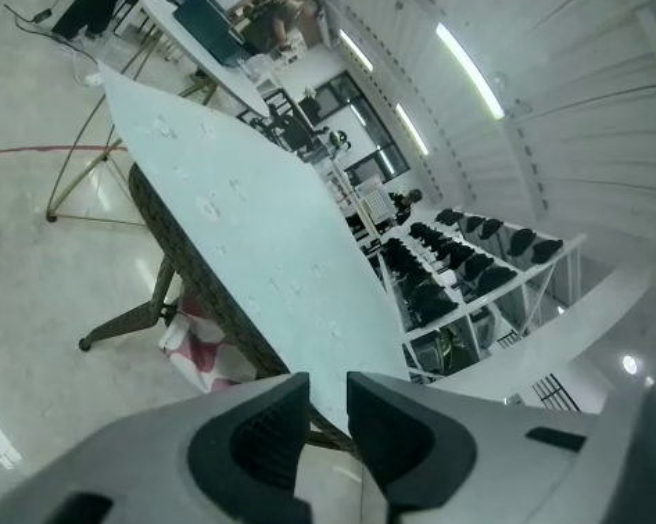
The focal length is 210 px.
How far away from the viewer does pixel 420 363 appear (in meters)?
1.28

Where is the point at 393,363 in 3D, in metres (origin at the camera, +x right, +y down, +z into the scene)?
(0.148, 0.231, 0.433)

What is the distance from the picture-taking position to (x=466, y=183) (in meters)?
3.77

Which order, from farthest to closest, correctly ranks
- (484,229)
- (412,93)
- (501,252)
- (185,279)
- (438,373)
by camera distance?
1. (412,93)
2. (501,252)
3. (484,229)
4. (438,373)
5. (185,279)

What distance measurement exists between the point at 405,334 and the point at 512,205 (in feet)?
10.33

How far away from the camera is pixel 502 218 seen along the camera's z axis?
310.4cm

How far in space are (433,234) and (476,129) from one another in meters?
2.07

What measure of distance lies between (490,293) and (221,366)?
1383 millimetres

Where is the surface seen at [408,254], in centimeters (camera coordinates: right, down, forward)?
(86.7, -8.6, 217.6)

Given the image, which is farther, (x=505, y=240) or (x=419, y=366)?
(x=505, y=240)

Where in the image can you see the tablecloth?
(257,237)

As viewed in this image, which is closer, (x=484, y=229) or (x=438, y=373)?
(x=438, y=373)

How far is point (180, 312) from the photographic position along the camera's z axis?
34.7cm

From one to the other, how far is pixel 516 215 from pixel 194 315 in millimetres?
4103

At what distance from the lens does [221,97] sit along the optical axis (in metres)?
2.35

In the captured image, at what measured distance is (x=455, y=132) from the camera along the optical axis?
3117mm

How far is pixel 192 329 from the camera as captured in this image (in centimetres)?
34.6

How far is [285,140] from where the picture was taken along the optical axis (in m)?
2.17
